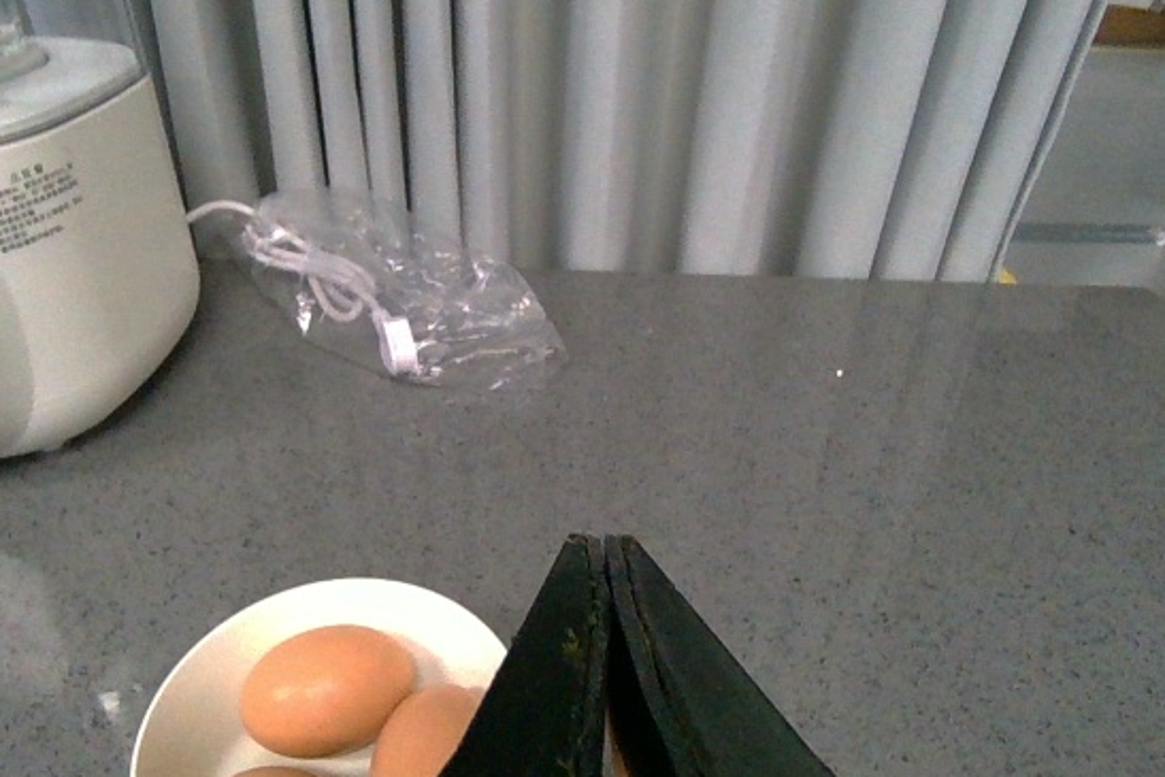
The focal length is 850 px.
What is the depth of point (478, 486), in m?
0.42
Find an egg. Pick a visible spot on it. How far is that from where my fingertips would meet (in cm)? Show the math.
Where the fingertips would meet: pixel (578, 560), depth ~ 10.0 cm
Egg: pixel (324, 690), depth ~ 27.4 cm
Ahead = object depth - fingertip depth = 27.4 - 10.0 = 17.4 cm
Right of the fingertips ~ -6.9 cm
Down from the fingertips ~ 8.2 cm
Straight-line distance = sqrt(ahead**2 + right**2 + down**2) = sqrt(17.4**2 + (-6.9)**2 + 8.2**2) = 20.4 cm
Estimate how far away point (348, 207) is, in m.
0.57
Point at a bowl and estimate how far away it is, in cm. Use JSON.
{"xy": [192, 744], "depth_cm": 27.0}
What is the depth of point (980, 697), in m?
0.32
